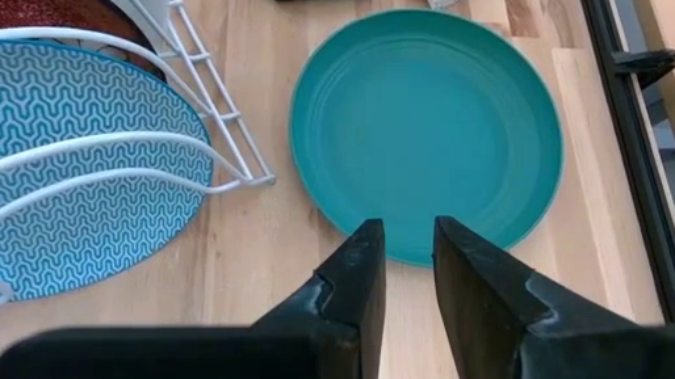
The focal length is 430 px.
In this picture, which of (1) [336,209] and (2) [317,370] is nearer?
(2) [317,370]

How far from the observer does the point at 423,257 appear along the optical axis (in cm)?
37.1

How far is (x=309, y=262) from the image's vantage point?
0.378m

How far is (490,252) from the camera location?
0.270ft

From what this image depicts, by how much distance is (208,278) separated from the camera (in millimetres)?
370

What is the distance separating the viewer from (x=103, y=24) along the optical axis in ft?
0.915

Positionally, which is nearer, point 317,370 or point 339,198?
point 317,370

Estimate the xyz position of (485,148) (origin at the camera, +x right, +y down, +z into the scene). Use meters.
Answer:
(0.145, -0.040, 0.408)

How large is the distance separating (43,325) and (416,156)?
34.0cm

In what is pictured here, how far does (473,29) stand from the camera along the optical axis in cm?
41.7

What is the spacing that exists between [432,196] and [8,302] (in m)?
0.353

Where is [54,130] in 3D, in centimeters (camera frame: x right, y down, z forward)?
(-15.8, -3.3, 24.7)

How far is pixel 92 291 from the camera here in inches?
14.24

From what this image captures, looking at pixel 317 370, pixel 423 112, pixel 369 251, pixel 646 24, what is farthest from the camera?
pixel 646 24

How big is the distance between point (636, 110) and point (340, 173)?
1.042 feet

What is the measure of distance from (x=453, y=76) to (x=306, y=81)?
0.151 metres

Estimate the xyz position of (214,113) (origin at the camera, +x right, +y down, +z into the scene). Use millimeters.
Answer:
(-115, -72, 409)

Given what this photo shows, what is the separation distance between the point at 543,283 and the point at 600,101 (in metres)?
0.462

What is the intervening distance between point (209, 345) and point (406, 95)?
405 mm

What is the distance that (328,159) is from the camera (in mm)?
393

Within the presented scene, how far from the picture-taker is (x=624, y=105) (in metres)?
0.424

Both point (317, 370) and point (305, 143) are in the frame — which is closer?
point (317, 370)

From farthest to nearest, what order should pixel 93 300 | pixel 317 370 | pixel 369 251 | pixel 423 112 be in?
pixel 423 112 → pixel 93 300 → pixel 369 251 → pixel 317 370
